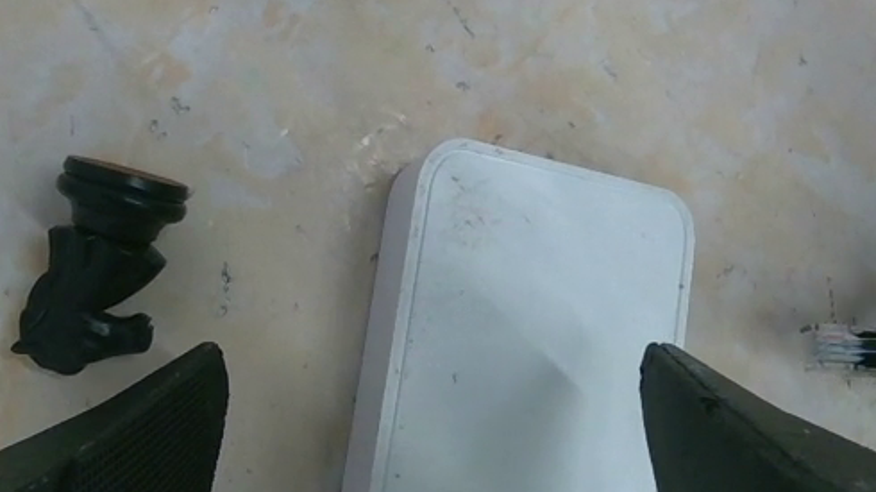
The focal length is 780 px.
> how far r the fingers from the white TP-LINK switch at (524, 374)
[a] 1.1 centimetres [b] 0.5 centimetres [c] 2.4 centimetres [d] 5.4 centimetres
c
